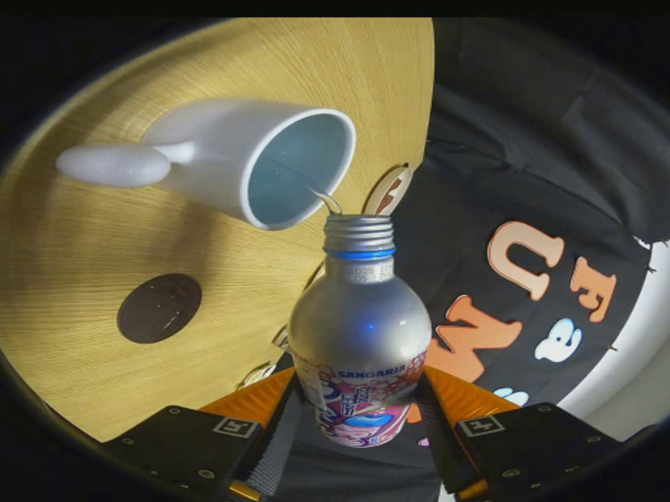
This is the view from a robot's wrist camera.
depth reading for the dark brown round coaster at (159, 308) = 222 mm.
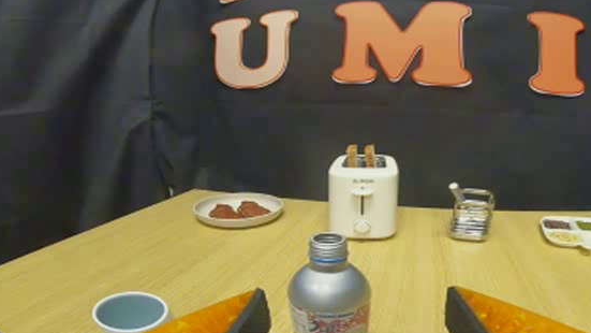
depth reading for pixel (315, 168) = 1023 mm.
